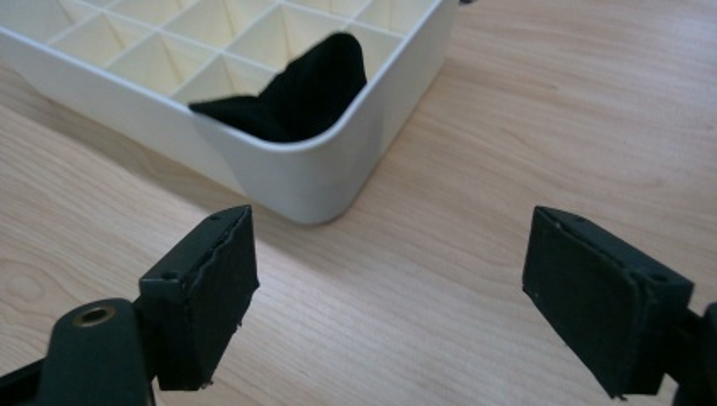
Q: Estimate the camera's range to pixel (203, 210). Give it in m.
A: Maybe 0.224 m.
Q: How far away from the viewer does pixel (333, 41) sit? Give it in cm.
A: 18.0 cm or so.
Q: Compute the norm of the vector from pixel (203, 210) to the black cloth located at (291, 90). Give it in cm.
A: 9.4 cm
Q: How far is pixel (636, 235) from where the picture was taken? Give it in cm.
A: 20.0 cm, roughly.
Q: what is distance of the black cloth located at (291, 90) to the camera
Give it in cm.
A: Somewhere near 18.9 cm.
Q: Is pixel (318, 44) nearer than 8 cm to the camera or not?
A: no
